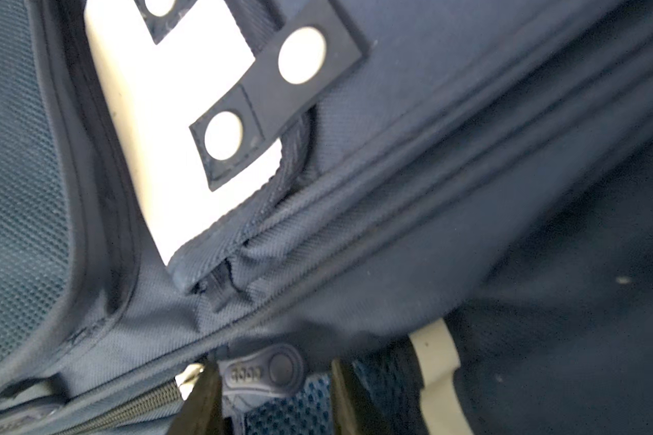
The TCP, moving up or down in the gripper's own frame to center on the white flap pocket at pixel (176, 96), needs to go 59mm up.
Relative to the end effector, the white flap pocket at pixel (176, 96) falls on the left.
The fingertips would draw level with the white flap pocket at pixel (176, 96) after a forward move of 55mm.
